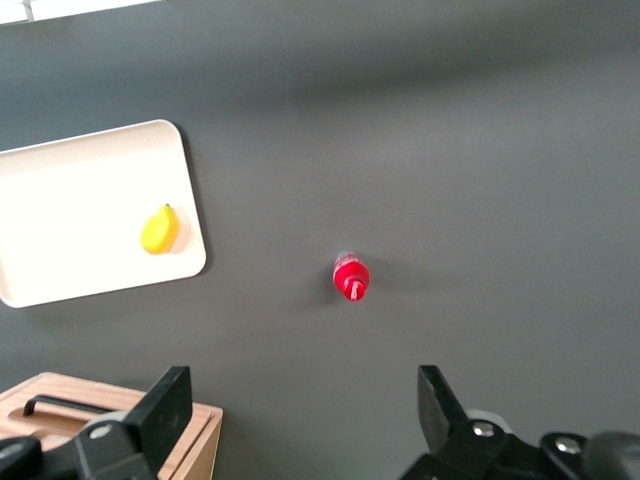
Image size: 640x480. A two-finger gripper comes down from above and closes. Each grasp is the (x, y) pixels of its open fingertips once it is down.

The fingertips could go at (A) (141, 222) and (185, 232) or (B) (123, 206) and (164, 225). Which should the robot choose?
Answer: A

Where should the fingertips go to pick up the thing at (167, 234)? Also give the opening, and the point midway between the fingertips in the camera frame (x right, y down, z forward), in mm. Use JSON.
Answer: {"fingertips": [[139, 234], [186, 227]], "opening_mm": 82, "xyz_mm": [-275, -16, 652]}

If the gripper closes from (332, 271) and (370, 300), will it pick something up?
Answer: Yes

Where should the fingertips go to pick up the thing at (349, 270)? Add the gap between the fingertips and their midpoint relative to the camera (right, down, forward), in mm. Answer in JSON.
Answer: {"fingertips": [[333, 264], [376, 299]], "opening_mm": 74, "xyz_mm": [41, 56, 520]}

